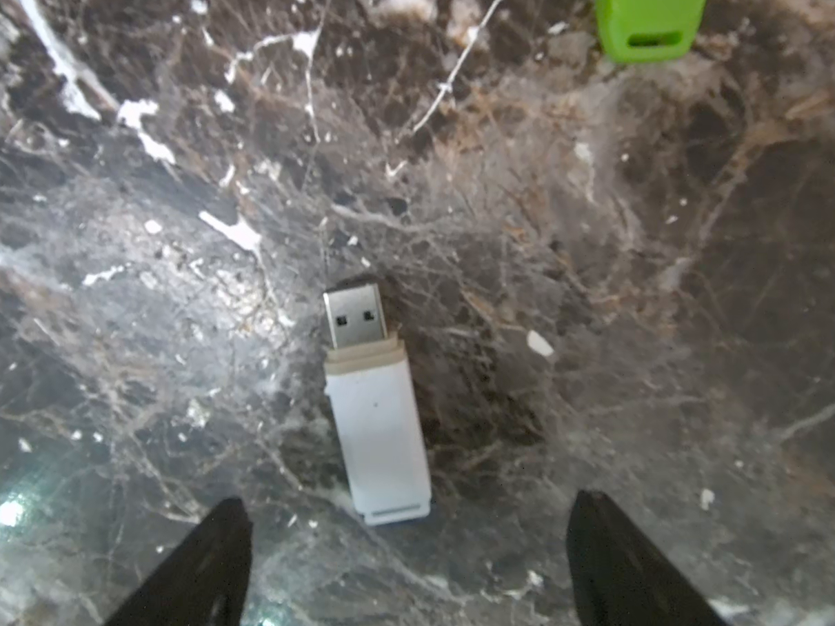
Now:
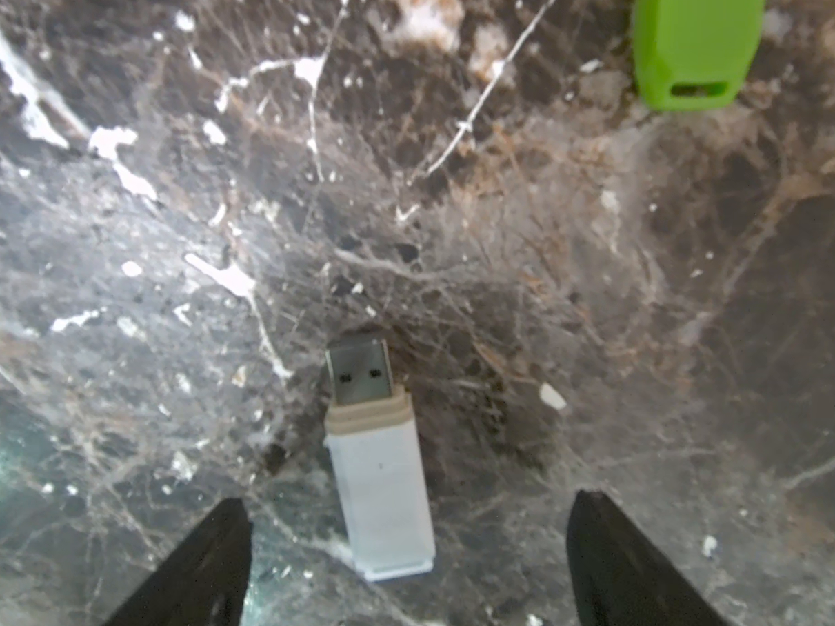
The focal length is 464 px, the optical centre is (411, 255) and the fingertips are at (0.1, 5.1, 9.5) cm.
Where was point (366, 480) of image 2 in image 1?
[362, 419]
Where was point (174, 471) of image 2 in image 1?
[189, 419]
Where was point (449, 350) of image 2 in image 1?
[439, 299]
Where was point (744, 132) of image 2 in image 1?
[707, 82]
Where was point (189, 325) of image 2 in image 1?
[203, 278]
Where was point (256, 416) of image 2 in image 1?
[263, 364]
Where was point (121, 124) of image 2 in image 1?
[144, 97]
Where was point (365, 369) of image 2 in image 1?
[359, 312]
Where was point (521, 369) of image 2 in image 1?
[508, 316]
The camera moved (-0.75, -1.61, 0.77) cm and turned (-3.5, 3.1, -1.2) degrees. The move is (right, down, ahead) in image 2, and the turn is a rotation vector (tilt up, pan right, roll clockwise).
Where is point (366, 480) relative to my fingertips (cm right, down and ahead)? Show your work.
In image 1: (362, 419)
Lens distortion: small
Corrected for the turn = (362, 419) rotated by (3.5, -3.1, 1.2) degrees = (335, 388)
Parallax in y = 388 − 480 = -92 px
Pixels from centre = 388 − 255 = 133 px
Depth = (focal length × move down − pixels from centre × move ahead) / parallax = (464 × (-1.61) − 133 × 0.77) / (-92) = (-747.04 − 102.41) / (-92) = -849.45 / (-92) = 9.2 cm
Right of the camera ≈ -0.9 cm
Down from the camera ≈ 4.2 cm
From the fingertips = (right, down, depth) − fingertips = (-0.9, 4.2, 9.2) − (0.1, 5.1, 9.5) = (-1.0, -0.9, -0.3) cm
Is that point where the fingertips would close? yes
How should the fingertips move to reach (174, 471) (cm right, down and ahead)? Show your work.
In image 1: (189, 419)
Lens distortion: small
Corrected for the turn = (189, 419) rotated by (3.5, -3.1, 1.2) degrees = (159, 387)
Parallax in y = 387 − 471 = -84 px
Pixels from centre = 387 − 255 = 132 px
Depth = (focal length × move down − pixels from centre × move ahead) / parallax = (464 × (-1.61) − 132 × 0.77) / (-84) = (-747.04 − 101.64) / (-84) = -848.68 / (-84) = 10.1 cm
Right of the camera ≈ -5.2 cm
Down from the camera ≈ 4.4 cm
From the fingertips = (right, down, depth) − fingertips = (-5.2, 4.4, 10.1) − (0.1, 5.1, 9.5) = (-5.3, -0.7, 0.6) cm
Is that point where the fingertips would close? no
